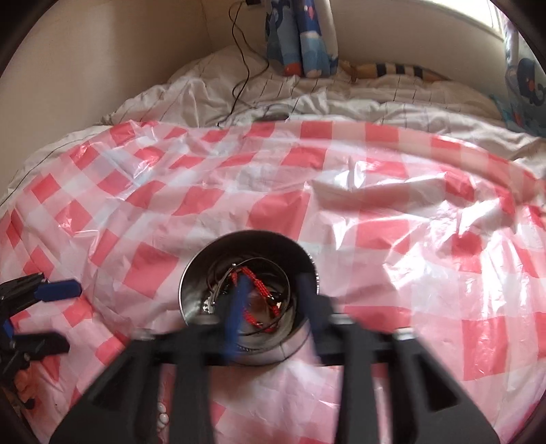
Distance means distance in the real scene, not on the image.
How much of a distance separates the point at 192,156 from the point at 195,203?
0.570 feet

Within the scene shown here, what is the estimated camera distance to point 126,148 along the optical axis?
34.8cm

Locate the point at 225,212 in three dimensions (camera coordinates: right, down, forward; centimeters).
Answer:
(-5.4, -1.8, 22.8)

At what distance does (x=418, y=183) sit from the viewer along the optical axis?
0.208m

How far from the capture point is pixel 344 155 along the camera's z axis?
0.261m

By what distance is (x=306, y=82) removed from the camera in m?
0.522

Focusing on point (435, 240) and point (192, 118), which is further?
point (192, 118)

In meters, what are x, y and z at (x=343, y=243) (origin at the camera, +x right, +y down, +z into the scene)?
(0.066, 0.013, 0.192)

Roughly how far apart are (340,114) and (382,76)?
307 millimetres

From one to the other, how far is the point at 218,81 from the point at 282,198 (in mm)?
531

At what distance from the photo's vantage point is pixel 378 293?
0.483 ft

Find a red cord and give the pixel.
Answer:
(256, 290)

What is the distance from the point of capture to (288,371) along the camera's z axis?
0.420 ft

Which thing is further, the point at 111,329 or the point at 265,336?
the point at 111,329

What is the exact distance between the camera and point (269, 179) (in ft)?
0.859

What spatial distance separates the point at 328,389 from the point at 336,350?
0.080 m

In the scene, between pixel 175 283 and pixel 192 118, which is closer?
pixel 175 283

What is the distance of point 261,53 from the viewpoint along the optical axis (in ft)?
1.881
